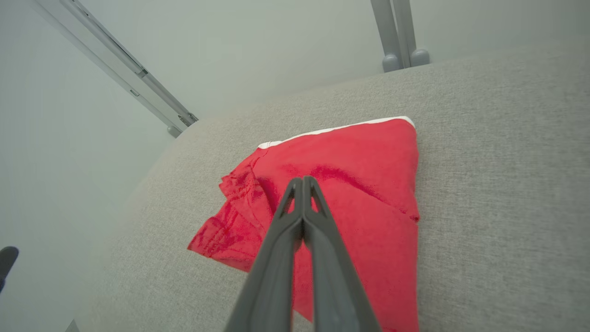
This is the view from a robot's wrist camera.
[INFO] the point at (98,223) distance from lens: 91.4 centimeters
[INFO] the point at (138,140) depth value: 103.5 centimeters
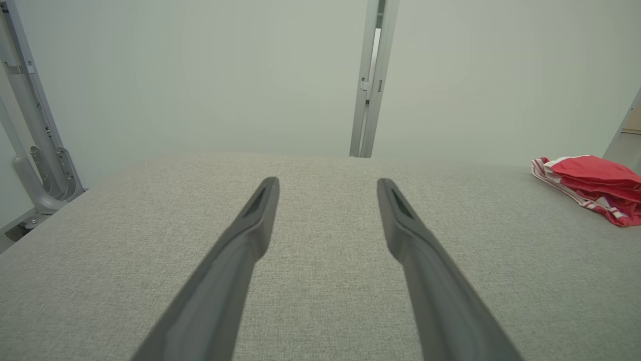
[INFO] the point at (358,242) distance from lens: 28.9 centimeters
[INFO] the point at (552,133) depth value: 84.9 centimeters
